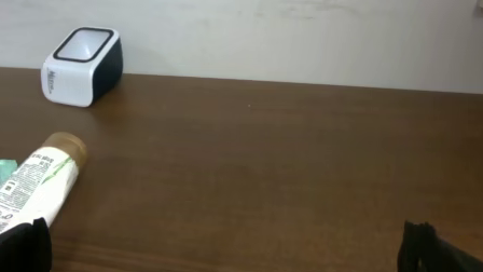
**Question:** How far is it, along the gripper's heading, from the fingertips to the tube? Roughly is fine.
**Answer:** Still 7 in.

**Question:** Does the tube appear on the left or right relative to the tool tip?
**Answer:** That's left.

